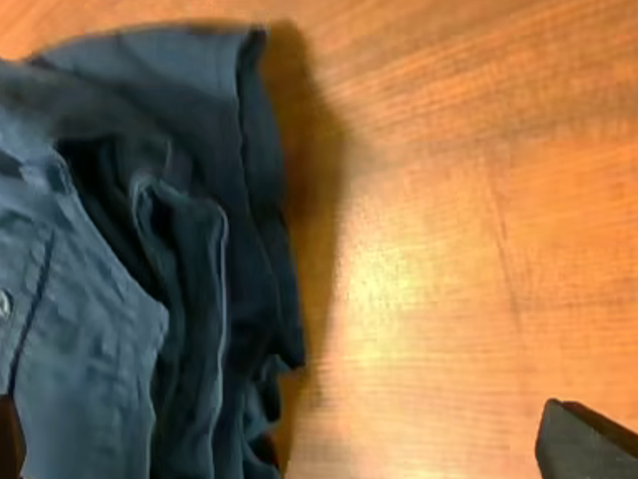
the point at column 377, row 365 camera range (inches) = 9
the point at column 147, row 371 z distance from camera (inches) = 8
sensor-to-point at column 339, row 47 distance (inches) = 9
